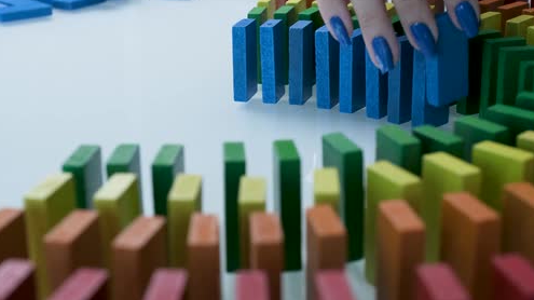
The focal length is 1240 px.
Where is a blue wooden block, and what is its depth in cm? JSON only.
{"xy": [448, 65], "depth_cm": 60.4}
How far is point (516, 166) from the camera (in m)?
0.46
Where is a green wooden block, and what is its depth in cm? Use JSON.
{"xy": [347, 187], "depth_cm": 47.6}
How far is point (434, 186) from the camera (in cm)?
46.3
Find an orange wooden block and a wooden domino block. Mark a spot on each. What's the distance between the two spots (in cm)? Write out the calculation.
Orange wooden block: at (533, 227), depth ~ 42.8 cm
Wooden domino block: at (384, 191), depth ~ 45.3 cm
Gap in the image plane ~ 5.1 cm
Depth gap = 45.3 - 42.8 = 2.5 cm
Distance = sqrt(gap in the image plane**2 + depth gap**2) = sqrt(5.1**2 + 2.5**2) = 5.7 cm
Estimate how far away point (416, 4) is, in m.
0.60
